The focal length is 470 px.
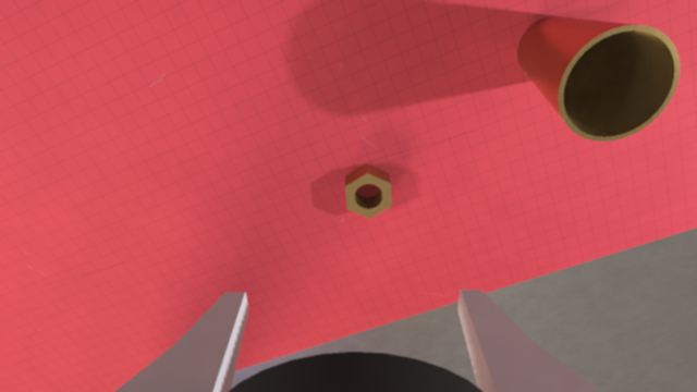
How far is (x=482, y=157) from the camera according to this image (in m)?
0.41

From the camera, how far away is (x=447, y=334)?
1.66 metres

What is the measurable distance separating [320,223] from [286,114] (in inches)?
4.28

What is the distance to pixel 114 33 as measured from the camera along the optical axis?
0.36 m

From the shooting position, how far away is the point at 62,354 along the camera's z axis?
1.707ft

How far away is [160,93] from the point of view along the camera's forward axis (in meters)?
0.38

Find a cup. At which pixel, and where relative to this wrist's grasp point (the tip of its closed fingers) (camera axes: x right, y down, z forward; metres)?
(603, 75), offset (0.176, -0.120, 0.159)

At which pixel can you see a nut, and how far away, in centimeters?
(373, 201), 41.7 centimeters

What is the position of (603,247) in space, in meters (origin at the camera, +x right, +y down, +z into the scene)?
(0.246, 0.050, 0.453)

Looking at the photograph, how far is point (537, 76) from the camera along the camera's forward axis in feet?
1.03

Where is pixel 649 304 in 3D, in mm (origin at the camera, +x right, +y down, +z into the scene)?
(1022, 368, 1598)

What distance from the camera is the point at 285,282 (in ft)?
1.55

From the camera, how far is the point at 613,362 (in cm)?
173.0

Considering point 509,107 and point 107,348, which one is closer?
point 509,107

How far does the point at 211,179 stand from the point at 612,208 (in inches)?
14.35

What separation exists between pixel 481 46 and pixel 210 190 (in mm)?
258

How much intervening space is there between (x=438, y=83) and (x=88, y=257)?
0.37 meters

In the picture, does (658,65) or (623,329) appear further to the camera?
(623,329)

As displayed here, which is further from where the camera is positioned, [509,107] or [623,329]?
[623,329]
